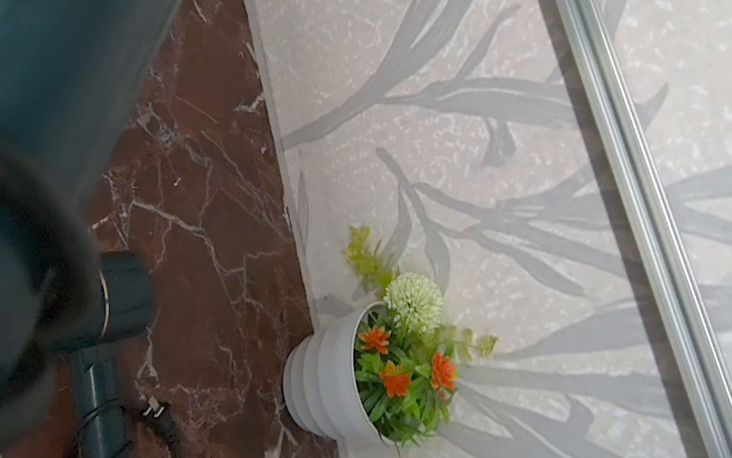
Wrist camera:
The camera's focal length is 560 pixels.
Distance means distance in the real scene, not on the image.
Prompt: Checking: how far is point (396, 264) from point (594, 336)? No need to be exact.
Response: 22 cm

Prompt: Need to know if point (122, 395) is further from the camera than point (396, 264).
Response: No

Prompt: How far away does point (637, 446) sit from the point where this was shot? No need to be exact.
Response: 52 cm

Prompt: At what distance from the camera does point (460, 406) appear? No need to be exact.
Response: 62 cm

